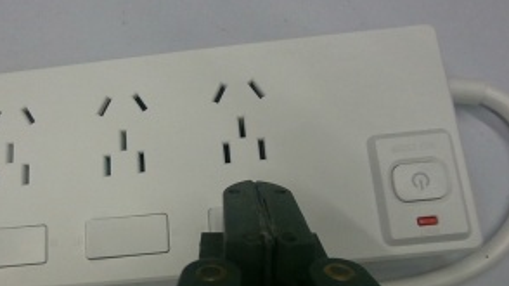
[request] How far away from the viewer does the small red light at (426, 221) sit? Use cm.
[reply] 12.5
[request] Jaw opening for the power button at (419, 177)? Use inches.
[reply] 0.7
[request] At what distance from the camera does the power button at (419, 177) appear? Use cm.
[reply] 12.8
